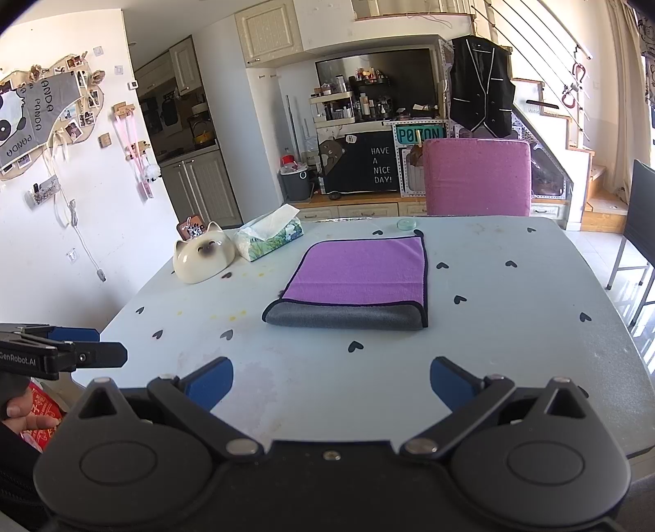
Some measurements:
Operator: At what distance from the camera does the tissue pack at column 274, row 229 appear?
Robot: The camera is 0.787 meters from the tissue pack at column 274, row 229.
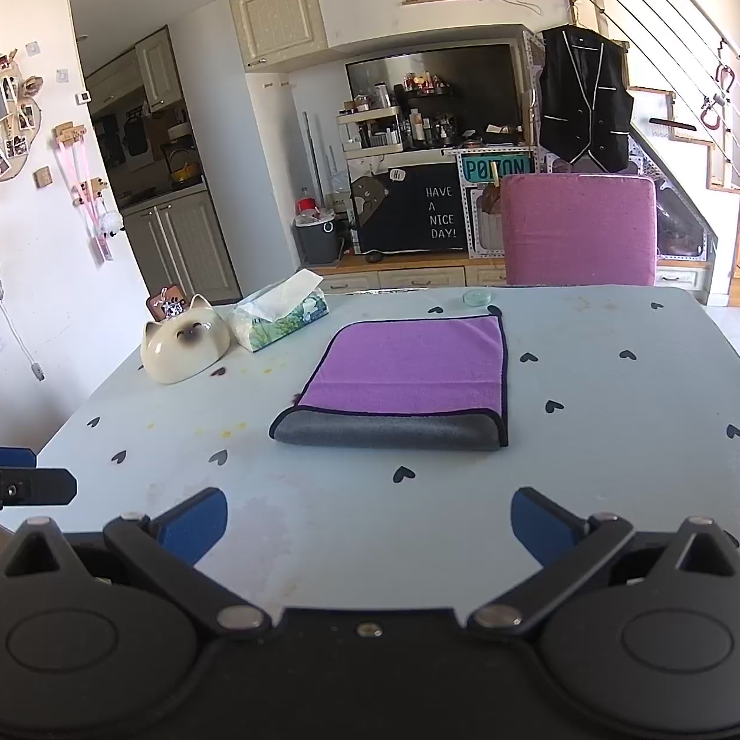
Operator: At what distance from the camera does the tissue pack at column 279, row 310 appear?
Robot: The camera is 0.786 meters from the tissue pack at column 279, row 310.
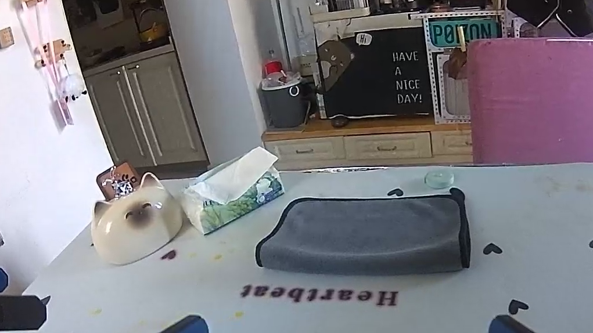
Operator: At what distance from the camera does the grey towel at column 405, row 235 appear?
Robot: The camera is 0.630 meters from the grey towel at column 405, row 235.
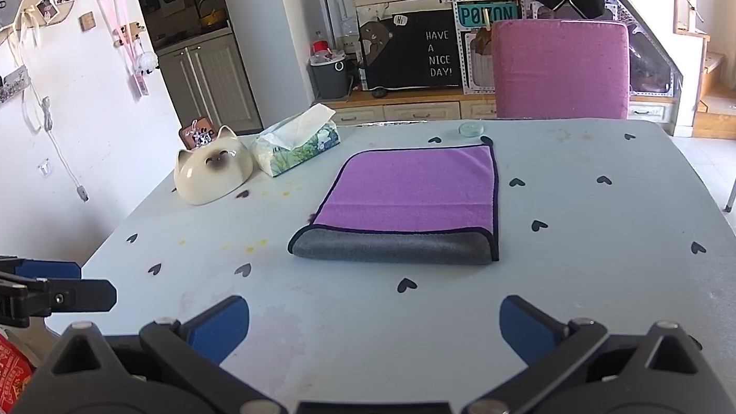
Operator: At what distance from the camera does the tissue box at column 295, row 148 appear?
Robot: The camera is 0.775 meters from the tissue box at column 295, row 148.
